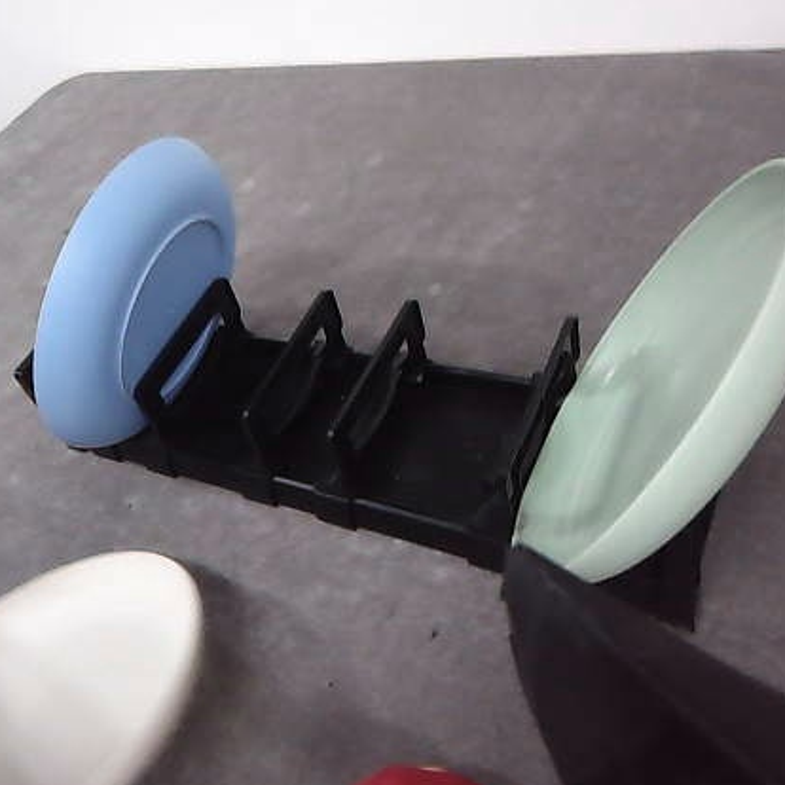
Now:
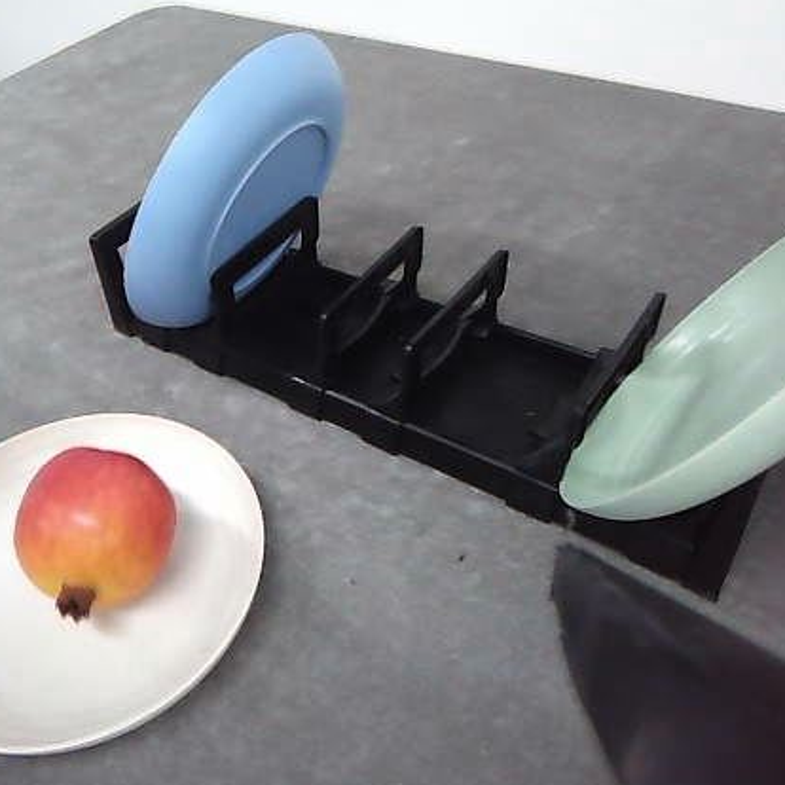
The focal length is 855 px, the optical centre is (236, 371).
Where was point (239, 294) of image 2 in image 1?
[170, 395]
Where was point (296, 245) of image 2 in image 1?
[222, 324]
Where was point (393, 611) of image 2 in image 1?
[374, 709]
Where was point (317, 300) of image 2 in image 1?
[251, 378]
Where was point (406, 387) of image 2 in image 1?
[342, 469]
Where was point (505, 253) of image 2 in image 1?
[413, 301]
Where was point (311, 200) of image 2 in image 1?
[221, 281]
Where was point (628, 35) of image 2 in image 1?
[518, 8]
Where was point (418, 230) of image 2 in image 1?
[327, 293]
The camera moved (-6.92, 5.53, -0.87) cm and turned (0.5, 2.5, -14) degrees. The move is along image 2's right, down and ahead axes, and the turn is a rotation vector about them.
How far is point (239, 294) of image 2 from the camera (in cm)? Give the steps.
Match in image 1: (170, 395)
Lens distortion: small
Corrected for the turn = (170, 395) rotated by (-0.5, -2.5, 14) degrees = (128, 381)
Disparity in x = 128 - 239 = -111 px
Pixels from centre = 128 - 236 = -108 px
Depth = (focal length * move right - pixels from centre * move ahead) / disparity = (855 * (-6.92) - (-108) * (-0.87)) / (-111) = (-5916.6 - 93.96) / (-111) = -6010.56 / (-111) = 54.1 cm
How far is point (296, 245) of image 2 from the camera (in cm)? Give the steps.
Match in image 1: (222, 324)
Lens distortion: small
Corrected for the turn = (222, 324) rotated by (-0.5, -2.5, 14) degrees = (196, 325)
Disparity in x = 196 - 296 = -100 px
Pixels from centre = 196 - 236 = -40 px
Depth = (focal length * move right - pixels from centre * move ahead) / disparity = (855 * (-6.92) - (-40) * (-0.87)) / (-100) = (-5916.6 - 34.8) / (-100) = -5951.4 / (-100) = 59.5 cm
